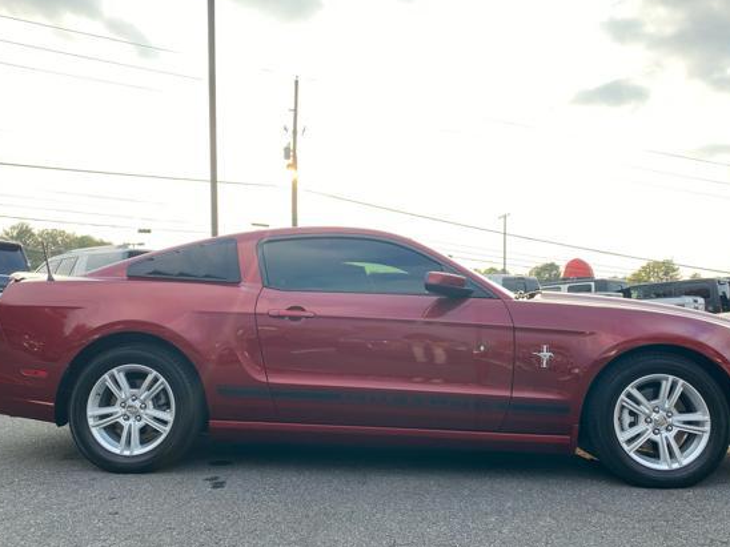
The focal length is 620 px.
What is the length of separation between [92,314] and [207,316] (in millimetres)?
716

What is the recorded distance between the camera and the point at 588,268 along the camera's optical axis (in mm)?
27811

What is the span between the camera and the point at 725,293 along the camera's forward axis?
17.3 metres

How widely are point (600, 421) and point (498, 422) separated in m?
0.57

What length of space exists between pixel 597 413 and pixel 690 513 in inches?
26.5

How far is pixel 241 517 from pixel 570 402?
6.18ft

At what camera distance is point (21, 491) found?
11.3 feet

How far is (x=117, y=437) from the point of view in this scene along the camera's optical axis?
3864 mm

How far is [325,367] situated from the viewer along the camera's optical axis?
12.0 ft

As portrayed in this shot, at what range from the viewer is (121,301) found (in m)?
3.88

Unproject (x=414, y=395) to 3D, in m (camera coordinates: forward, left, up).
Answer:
(3.57, -0.29, -0.70)

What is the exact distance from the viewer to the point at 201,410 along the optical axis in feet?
12.5

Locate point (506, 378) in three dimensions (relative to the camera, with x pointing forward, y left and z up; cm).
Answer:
(357, -82, -61)

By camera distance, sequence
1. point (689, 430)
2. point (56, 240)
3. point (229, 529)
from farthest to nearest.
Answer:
point (56, 240) → point (689, 430) → point (229, 529)

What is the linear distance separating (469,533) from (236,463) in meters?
1.71

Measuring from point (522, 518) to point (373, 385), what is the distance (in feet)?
3.55

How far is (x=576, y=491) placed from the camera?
3365mm

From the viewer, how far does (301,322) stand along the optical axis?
3703 millimetres

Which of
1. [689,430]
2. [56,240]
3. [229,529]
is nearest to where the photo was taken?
[229,529]

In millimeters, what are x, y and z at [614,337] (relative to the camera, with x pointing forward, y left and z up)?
(3558, -1446, -370)

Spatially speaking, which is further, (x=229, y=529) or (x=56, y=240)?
(x=56, y=240)

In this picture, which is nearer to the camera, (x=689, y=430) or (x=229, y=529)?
(x=229, y=529)

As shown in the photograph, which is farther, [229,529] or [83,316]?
[83,316]
